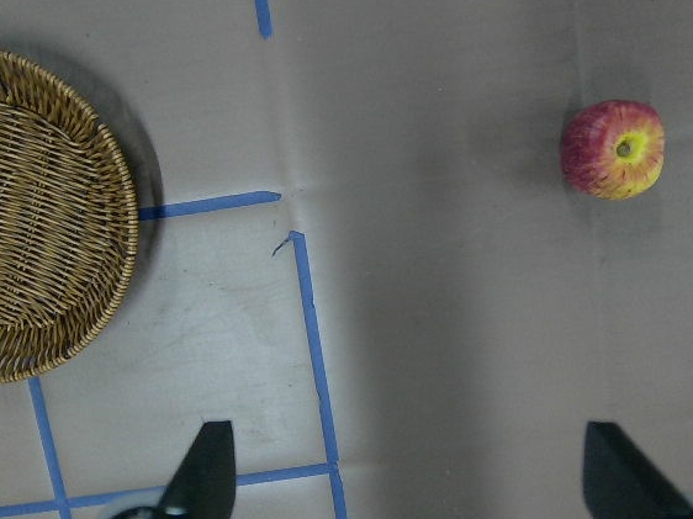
1. Depth of the spot at pixel [551, 141] from the viewer? (Unit: mm) A rough figure will do. Number only.
449
2. Check whether the distance from the camera to the spot at pixel [232, 345] is below 800 mm.
Yep.
3. Of the spot at pixel [123, 33] and the spot at pixel [606, 464], which sits deeper in the scene?
spot at pixel [123, 33]
4. Where along the depth axis is the spot at pixel [570, 88], counting from the camera? (Unit: mm) A rough figure will do. Number only.
443
5. depth of the spot at pixel [122, 449]
(Unit: mm) A rough figure will do. Number only.
482
6. In this picture, how far from the camera is the spot at pixel [638, 370]? (Unit: mm) A rough figure will do. Number only.
476
7. Please determine how far apart the spot at pixel [606, 464] and the spot at pixel [123, 33] are. (Unit: mm) A rough figure will do. Number only.
438
